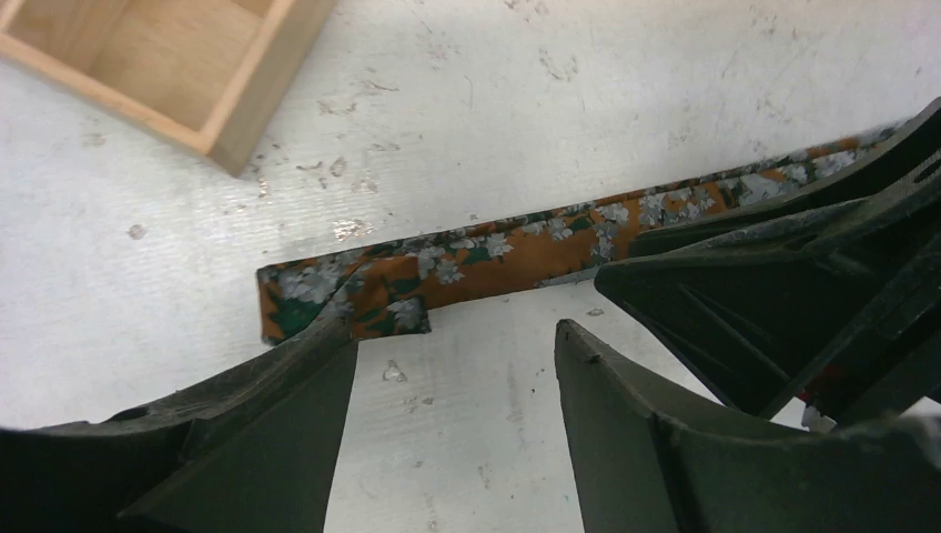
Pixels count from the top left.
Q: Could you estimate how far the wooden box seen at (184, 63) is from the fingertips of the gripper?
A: around 195 millimetres
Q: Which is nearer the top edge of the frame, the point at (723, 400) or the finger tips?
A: the finger tips
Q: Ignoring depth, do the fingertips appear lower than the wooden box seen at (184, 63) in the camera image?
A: yes
